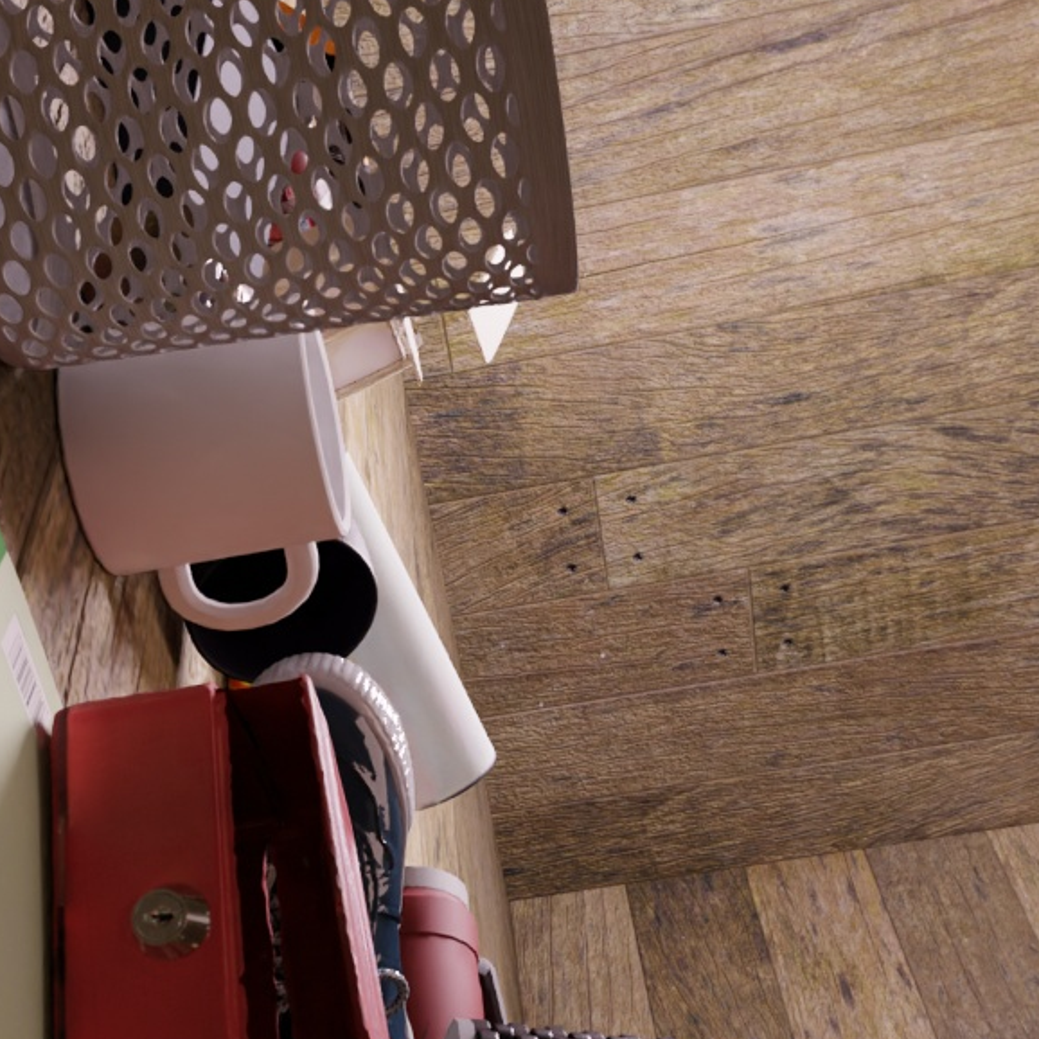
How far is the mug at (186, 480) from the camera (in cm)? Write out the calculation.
Edge pixels: (220, 345), (220, 630)
Real size ≈ 10.8 cm
Size in the image = 630 - 345 = 285 px
Focal length ≈ 1650 px
Depth = focal length × real size / size in the image = 1650 × 10.8 / 285 = 62.5 cm
